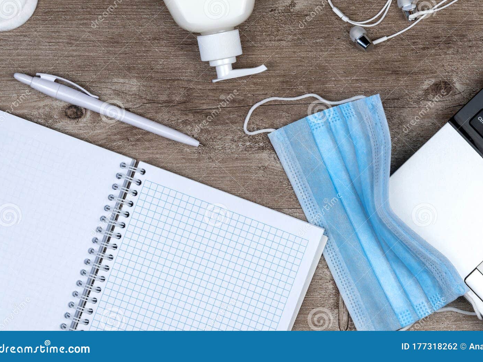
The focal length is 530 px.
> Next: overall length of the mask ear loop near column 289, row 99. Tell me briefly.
0.088 m.
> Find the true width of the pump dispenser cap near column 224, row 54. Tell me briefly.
Best guess: 0.036 m.
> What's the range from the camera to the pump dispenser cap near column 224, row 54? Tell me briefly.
Close to 0.348 m.
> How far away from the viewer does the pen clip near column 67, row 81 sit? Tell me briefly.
That's 0.375 m.
